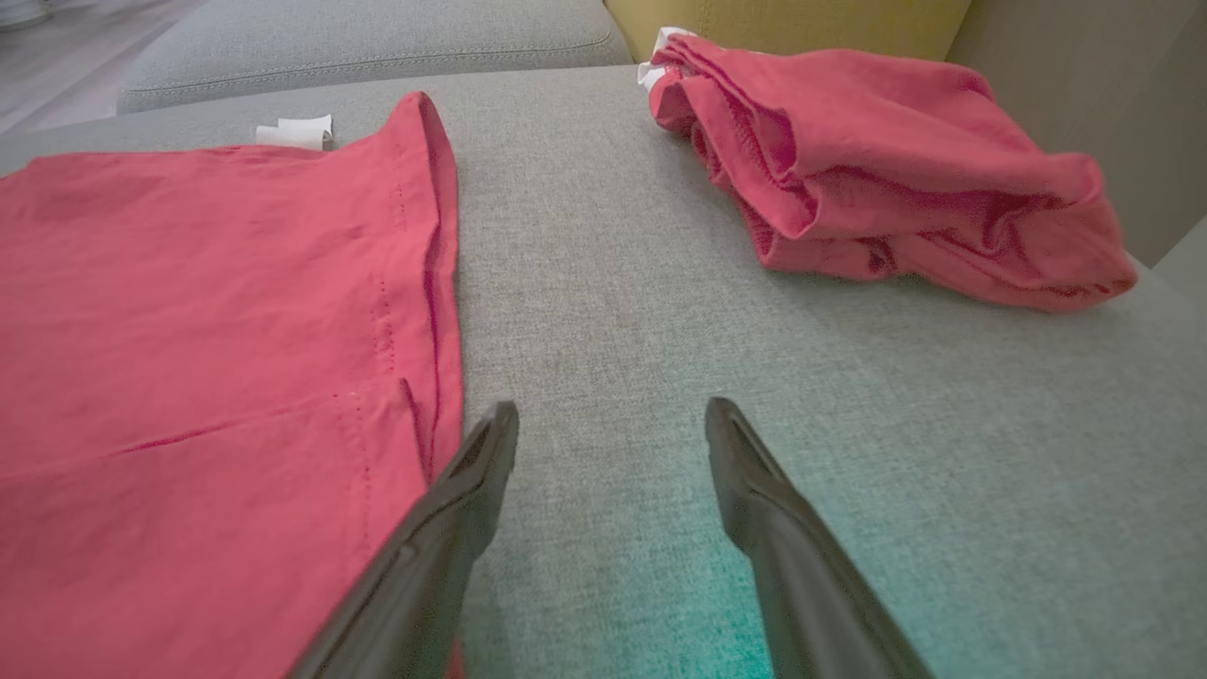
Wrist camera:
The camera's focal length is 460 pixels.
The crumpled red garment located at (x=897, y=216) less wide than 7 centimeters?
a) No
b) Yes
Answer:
a)
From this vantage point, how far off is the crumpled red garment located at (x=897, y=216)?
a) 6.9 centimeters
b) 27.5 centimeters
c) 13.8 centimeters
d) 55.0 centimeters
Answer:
c)
